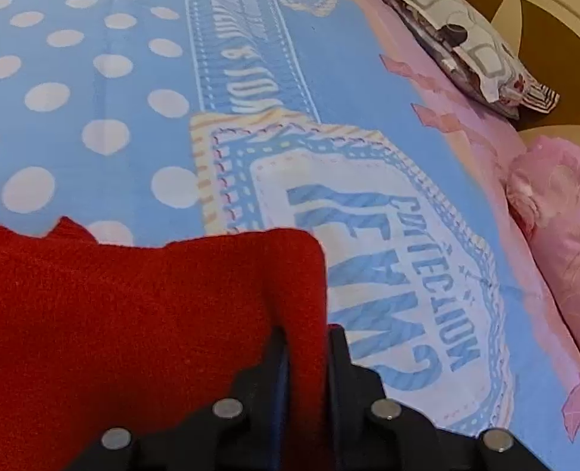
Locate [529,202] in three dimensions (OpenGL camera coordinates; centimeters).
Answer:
(36.2, 5.2, -46.4)

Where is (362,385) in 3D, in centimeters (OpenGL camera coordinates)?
(1.9, -3.9, -8.7)

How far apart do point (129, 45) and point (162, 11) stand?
0.082 m

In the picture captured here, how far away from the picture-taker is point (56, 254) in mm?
139

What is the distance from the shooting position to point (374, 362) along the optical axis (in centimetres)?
23.0

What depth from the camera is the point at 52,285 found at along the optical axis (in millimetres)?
129

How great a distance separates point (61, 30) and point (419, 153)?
40.9 centimetres

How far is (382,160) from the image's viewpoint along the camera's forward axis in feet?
1.186

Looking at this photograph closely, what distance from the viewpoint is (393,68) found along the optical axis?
1.760 feet

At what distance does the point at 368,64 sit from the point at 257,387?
50.8 cm

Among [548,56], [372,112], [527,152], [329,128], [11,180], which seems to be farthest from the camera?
[548,56]

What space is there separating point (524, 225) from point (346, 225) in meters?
0.372

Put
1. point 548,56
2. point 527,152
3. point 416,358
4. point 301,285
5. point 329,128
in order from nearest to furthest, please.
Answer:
point 301,285 → point 416,358 → point 329,128 → point 527,152 → point 548,56

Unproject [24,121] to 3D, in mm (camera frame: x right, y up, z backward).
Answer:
(-167, 72, -174)

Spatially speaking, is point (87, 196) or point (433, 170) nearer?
point (87, 196)

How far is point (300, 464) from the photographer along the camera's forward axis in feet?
0.294

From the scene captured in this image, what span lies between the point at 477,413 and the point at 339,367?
245mm

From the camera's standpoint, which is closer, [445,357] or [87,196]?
[87,196]

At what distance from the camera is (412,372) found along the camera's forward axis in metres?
0.242

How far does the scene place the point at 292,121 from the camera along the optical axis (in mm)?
311

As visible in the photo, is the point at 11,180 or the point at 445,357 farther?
the point at 445,357

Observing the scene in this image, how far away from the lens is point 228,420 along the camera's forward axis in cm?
7.1

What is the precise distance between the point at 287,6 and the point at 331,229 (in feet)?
1.238
